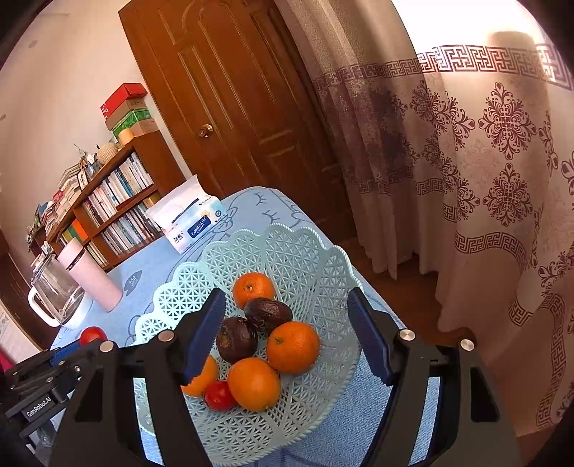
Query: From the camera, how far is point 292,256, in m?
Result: approx. 0.208 m
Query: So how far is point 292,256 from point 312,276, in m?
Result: approx. 0.030 m
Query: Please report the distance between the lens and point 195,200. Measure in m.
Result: approx. 0.417 m
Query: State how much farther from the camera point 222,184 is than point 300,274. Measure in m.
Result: approx. 0.992 m
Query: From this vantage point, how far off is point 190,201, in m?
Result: approx. 0.418 m
